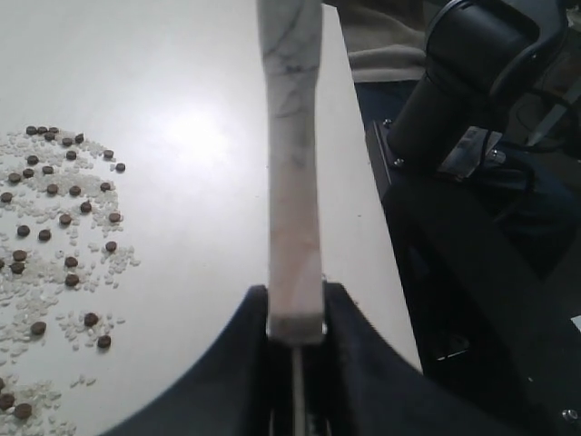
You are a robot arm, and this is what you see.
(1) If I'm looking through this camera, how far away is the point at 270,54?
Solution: 9.4cm
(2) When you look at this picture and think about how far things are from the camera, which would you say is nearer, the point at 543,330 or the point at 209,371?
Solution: the point at 209,371
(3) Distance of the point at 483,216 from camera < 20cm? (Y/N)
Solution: N
